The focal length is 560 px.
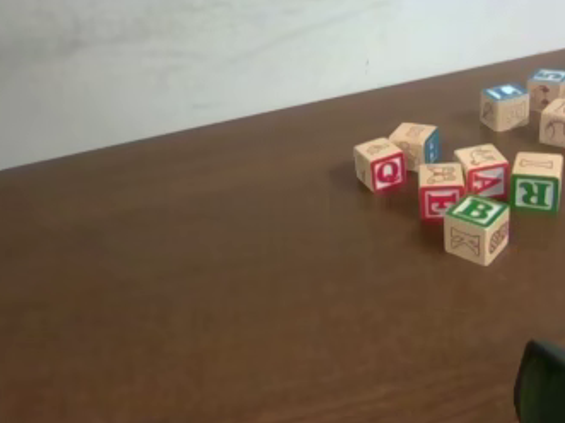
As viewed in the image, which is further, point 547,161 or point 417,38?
point 417,38

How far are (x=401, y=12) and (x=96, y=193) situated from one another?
1.198 ft

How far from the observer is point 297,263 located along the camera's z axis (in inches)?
15.52

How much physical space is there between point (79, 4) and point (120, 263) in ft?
0.913

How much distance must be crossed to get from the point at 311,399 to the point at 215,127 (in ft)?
1.253

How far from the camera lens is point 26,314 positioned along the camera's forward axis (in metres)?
0.396

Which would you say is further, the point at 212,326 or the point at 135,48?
the point at 135,48

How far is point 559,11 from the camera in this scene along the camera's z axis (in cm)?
60.1

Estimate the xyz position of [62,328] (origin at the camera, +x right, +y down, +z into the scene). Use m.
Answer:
(-0.152, 0.080, 0.377)

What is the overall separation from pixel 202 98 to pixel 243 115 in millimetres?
50

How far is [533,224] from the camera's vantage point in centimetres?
38.8

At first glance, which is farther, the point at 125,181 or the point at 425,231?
the point at 125,181

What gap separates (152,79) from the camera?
58.3 cm

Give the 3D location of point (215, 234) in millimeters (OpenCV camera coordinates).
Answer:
(-53, 18, 439)

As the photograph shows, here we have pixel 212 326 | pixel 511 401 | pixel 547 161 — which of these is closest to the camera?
pixel 511 401

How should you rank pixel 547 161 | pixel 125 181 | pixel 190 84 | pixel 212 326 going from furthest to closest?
pixel 190 84, pixel 125 181, pixel 547 161, pixel 212 326

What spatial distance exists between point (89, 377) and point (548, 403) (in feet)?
0.987

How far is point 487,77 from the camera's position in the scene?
599 millimetres

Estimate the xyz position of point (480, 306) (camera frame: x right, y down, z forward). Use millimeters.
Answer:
(115, 55, 335)

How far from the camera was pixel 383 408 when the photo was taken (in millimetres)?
289

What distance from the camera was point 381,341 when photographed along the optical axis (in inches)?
12.78

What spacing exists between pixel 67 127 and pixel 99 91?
2.29 inches

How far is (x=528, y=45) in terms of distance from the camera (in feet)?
2.026
